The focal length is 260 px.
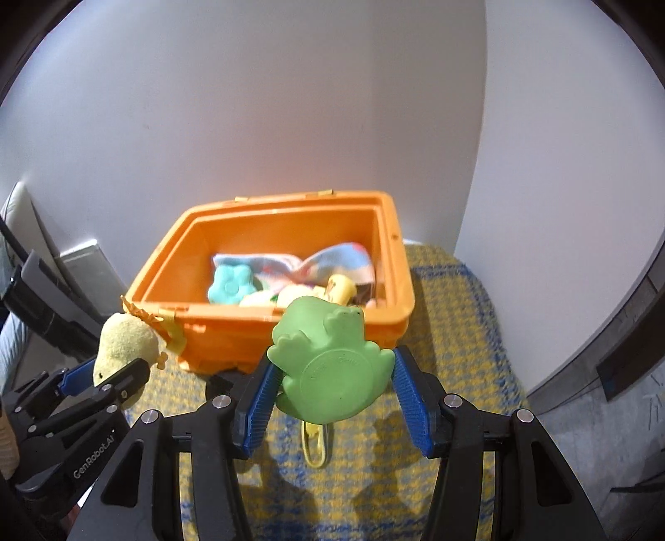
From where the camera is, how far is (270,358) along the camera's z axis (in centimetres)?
9.5

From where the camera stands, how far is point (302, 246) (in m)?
0.325

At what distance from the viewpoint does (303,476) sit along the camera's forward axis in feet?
0.674

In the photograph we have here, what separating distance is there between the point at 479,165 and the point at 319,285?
331 mm

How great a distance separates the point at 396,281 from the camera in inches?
7.64

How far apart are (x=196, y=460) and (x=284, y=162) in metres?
0.397

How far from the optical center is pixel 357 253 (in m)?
0.308

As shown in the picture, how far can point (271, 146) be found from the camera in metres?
0.334

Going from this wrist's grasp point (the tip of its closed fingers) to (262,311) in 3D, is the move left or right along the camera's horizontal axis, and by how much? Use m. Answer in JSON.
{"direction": "left", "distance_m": 0.057}

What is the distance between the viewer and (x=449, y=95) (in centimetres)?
27.5

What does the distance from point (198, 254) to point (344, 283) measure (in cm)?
20.1

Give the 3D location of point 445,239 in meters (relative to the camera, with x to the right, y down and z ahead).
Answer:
(0.215, -0.092, 0.470)

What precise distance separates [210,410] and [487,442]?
93mm

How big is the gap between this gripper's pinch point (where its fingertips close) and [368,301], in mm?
177

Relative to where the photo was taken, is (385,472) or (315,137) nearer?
(385,472)

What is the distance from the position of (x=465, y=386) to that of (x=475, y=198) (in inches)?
12.29

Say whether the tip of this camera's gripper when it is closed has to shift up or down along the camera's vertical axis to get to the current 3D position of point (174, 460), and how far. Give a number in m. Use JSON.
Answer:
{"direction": "down", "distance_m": 0.022}

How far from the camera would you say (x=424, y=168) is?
37.0 cm

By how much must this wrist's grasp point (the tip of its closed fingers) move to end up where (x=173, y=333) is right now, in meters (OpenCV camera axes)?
(-0.155, 0.009, 0.068)

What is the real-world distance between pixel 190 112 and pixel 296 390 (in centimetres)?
37.6

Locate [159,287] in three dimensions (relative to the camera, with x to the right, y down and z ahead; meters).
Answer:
(-0.201, 0.002, 0.234)

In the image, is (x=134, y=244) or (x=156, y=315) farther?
(x=134, y=244)

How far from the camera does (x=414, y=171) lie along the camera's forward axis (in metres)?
0.376

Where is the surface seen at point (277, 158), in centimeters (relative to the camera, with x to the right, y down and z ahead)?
(-9.5, -19.9, 35.2)

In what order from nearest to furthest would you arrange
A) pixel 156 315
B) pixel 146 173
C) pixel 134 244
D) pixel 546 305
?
pixel 156 315 < pixel 546 305 < pixel 146 173 < pixel 134 244

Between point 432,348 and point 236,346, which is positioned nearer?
point 236,346

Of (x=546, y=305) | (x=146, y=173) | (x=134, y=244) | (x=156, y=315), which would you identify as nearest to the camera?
(x=156, y=315)
